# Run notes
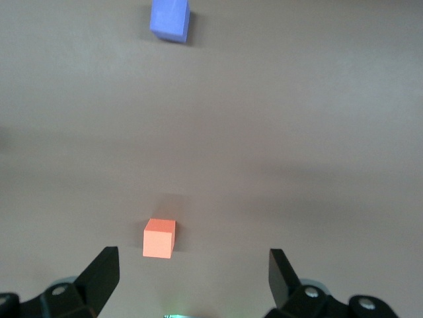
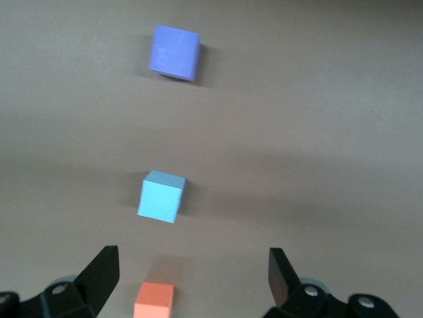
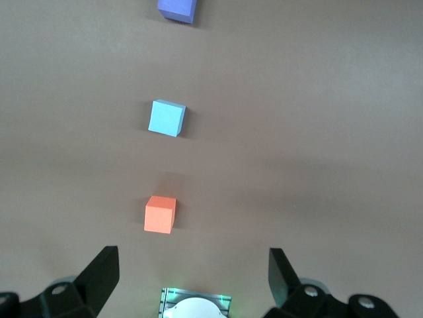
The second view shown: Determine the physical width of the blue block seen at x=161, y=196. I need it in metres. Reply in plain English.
0.064 m
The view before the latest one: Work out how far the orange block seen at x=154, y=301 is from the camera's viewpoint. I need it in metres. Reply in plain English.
The orange block seen at x=154, y=301 sits about 0.459 m away.
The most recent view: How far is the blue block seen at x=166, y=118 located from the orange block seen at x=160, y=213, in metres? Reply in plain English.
0.215 m
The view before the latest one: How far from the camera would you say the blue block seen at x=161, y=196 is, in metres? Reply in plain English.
Estimated at 0.401 m.
